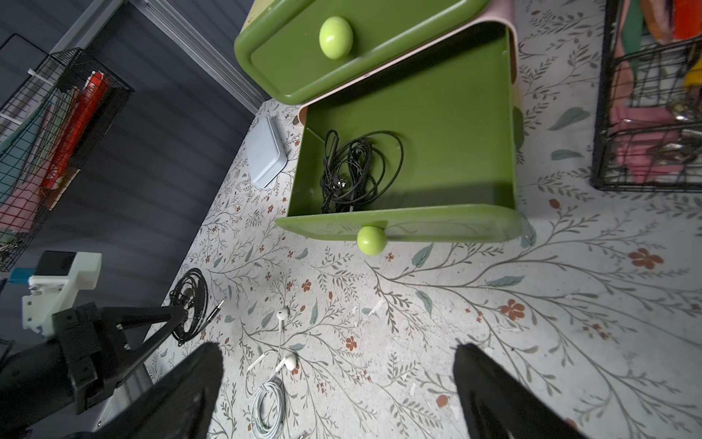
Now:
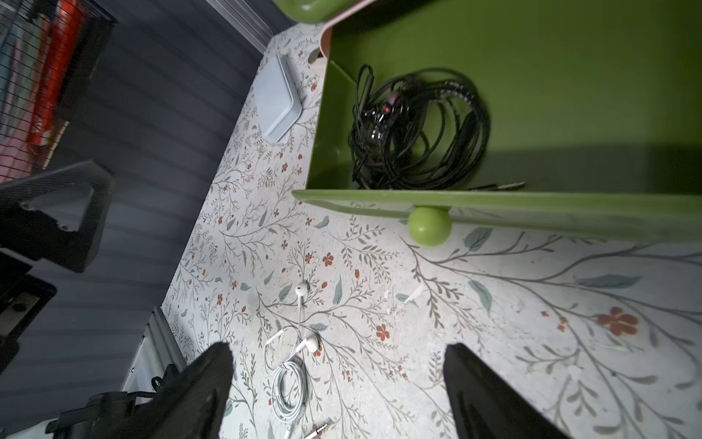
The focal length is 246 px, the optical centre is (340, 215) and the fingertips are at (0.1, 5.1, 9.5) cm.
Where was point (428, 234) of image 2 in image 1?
[370, 246]
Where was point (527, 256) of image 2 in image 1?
[454, 268]
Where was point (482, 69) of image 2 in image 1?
[410, 132]
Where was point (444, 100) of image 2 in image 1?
[385, 155]
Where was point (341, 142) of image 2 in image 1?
[315, 185]
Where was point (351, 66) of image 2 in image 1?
[321, 131]
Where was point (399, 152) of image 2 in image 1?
[356, 191]
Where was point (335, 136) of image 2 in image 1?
[310, 180]
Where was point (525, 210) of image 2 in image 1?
[431, 221]
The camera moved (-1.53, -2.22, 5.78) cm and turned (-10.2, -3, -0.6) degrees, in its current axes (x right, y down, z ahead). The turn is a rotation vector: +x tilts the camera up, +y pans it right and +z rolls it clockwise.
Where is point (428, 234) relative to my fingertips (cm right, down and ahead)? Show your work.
Match in image 1: (370, 246)
Lens distortion: small
With the camera's turn undone = (370, 246) rotated by (10.2, 3, 0.6) degrees = (383, 202)
Parallax in x = 383 − 428 = -45 px
Pixels from centre = 383 − 340 = 43 px
Depth = (focal length × move right − pixels from centre × move ahead) / parallax = (246 × (-1.53) − 43 × 5.78) / (-45) = (-376.38 − 248.54) / (-45) = -624.92 / (-45) = 13.9 cm
Right of the camera = (x − centre x) × depth / focal length = (428 − 340) × 13.9 / 246 = 5.0 cm
Down from the camera = (y − centre y) × depth / focal length = (234 − 215) × 13.9 / 246 = 1.1 cm
From the fingertips = (right, down, depth) − fingertips = (5.0, 1.1, 13.9) − (0.1, 5.1, 9.5) = (4.9, -4.0, 4.4) cm
Would closing now pinch that exact spot? no
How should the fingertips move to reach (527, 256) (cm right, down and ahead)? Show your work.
Match in image 1: (454, 268)
Lens distortion: small
With the camera's turn undone = (454, 268) rotated by (10.2, 3, 0.6) degrees = (467, 225)
Parallax in x = 467 − 527 = -60 px
Pixels from centre = 467 − 340 = 127 px
Depth = (focal length × move right − pixels from centre × move ahead) / parallax = (246 × (-1.53) − 127 × 5.78) / (-60) = (-376.38 − 734.06) / (-60) = -1110.44 / (-60) = 18.5 cm
Right of the camera ≈ 14.1 cm
Down from the camera ≈ 2.9 cm
From the fingertips = (right, down, depth) − fingertips = (14.1, 2.9, 18.5) − (0.1, 5.1, 9.5) = (14.0, -2.2, 9.0) cm
Would closing now pinch that exact spot? no
